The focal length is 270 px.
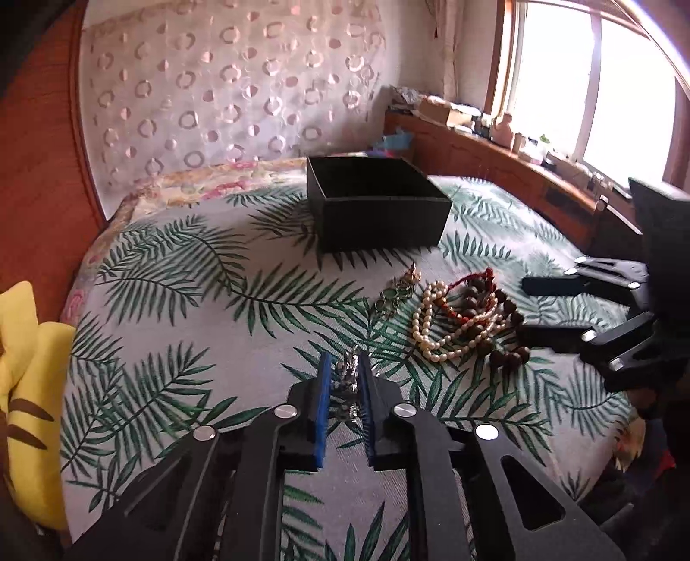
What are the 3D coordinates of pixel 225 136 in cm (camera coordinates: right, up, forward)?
(-88.9, 117.2, 158.0)

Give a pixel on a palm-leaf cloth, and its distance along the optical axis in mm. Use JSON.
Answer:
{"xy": [194, 311], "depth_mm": 190}

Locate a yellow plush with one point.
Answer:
(26, 380)

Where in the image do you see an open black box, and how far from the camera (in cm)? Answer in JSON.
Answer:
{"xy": [375, 207], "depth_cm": 22.3}

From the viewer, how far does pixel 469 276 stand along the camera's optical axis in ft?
0.738

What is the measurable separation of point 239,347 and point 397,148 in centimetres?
196.7

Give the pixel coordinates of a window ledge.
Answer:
[517, 151]

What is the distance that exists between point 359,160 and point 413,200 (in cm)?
12.3

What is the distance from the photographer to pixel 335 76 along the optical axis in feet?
5.057

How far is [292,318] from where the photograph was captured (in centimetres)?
19.4

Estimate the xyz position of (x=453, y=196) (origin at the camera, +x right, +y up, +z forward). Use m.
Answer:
(0.178, 0.158, 0.385)

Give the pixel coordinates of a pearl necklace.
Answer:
(436, 327)

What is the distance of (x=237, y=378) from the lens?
6.12 inches

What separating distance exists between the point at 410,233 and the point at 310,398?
206 millimetres

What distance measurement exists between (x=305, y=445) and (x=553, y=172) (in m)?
1.804

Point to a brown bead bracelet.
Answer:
(509, 306)

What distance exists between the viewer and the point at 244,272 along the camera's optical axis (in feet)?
0.737

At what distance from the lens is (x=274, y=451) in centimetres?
6.1

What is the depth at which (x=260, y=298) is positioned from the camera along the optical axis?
205 mm

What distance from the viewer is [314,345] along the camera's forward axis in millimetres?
179

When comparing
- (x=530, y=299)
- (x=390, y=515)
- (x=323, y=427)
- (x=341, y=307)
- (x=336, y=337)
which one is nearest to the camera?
(x=323, y=427)

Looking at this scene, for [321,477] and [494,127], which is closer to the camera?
[321,477]
